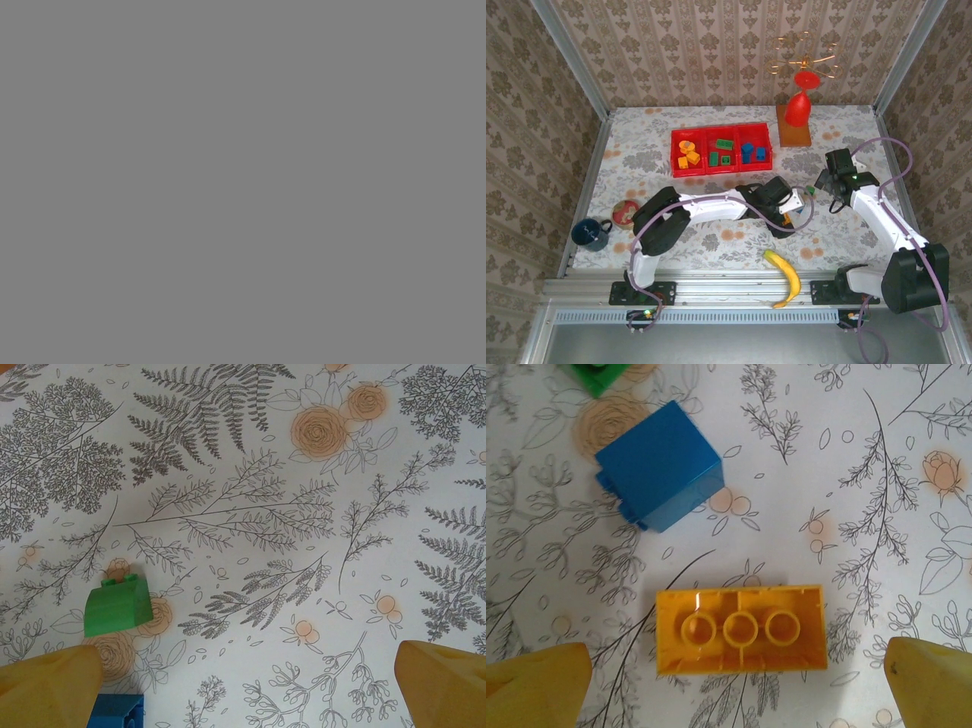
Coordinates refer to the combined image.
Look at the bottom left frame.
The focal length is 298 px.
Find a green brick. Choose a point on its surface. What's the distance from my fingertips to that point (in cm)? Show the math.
Where the fingertips would meet: pixel (249, 658), depth ≈ 9.3 cm
Green brick: pixel (117, 604), depth ≈ 18.0 cm
Ahead = object depth − fingertip depth = 18.0 − 9.3 = 8.7 cm
Right of the fingertips ≈ -7.9 cm
Down from the fingertips ≈ 0.0 cm
Total distance = √(ahead² + right² + down²) = √(8.7² + (-7.9)² + 0.0²) = 11.8 cm
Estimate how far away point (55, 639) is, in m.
0.206
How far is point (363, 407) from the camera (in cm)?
21.3
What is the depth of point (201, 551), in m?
0.208
